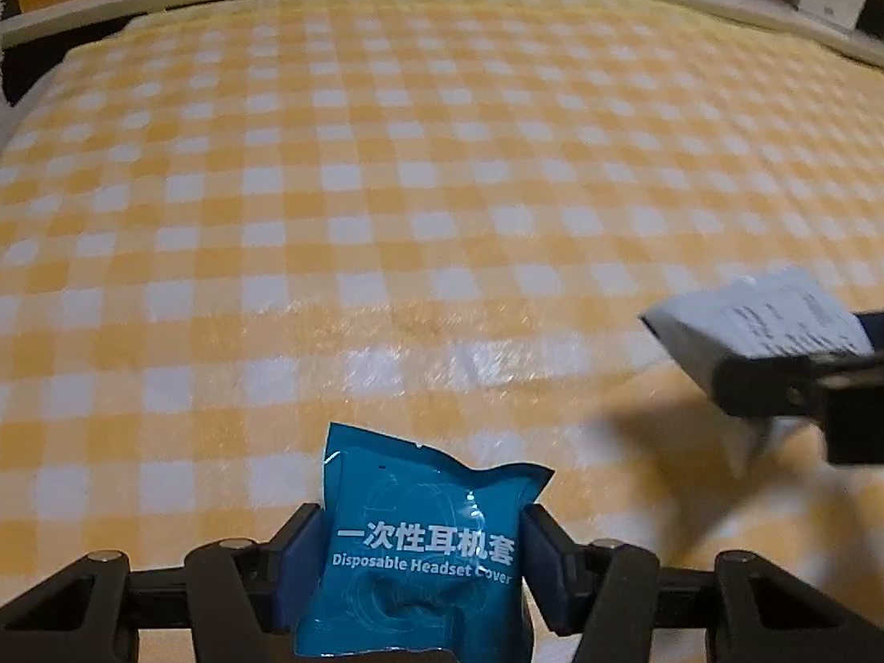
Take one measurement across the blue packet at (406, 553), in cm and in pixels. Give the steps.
True size ≈ 4.6 cm
Opposite edges: (329, 541), (520, 572)
Size in pixels = √((520 − 329)² + (572 − 541)²) = 193 px
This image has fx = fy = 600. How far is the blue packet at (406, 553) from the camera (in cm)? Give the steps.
Distance = focal length × true size ÷ size in pixels = 600 × 4.6 ÷ 193 = 14.3 cm
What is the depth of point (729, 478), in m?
0.219
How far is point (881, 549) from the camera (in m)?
0.204
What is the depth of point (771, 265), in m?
0.296
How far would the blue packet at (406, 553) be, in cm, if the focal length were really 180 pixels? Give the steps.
Distance = focal length × true size ÷ size in pixels = 180 × 4.6 ÷ 193 = 4.3 cm
